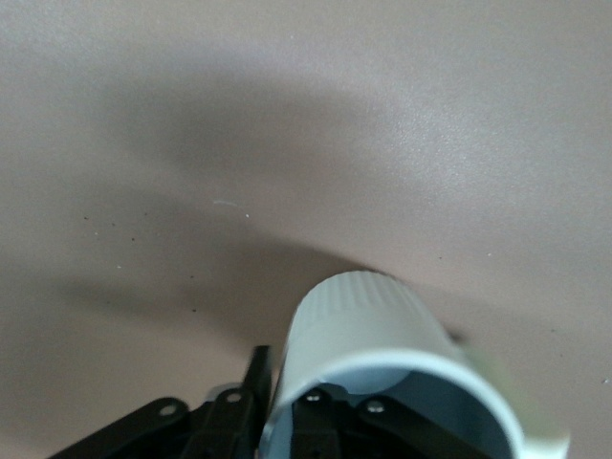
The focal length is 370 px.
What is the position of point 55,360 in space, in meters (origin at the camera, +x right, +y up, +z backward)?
(-0.159, -0.081, -0.231)

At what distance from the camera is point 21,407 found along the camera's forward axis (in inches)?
9.55

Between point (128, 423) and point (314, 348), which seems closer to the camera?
point (128, 423)

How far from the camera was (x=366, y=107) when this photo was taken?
17.9cm

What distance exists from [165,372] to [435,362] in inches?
6.51

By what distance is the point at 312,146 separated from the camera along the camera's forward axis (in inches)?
7.30

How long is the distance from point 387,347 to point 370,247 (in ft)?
0.240

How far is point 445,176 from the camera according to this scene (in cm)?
18.5

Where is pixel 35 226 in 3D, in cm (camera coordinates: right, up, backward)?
(-15.4, 0.3, -20.7)

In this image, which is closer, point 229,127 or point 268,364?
point 268,364

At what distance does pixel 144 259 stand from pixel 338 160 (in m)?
0.121

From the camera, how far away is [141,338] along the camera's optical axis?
0.222 meters

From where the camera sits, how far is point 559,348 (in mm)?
206

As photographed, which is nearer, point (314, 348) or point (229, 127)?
point (314, 348)

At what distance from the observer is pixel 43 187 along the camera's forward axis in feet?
0.656

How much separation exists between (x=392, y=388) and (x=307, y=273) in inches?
3.23

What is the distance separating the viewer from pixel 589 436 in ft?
0.723
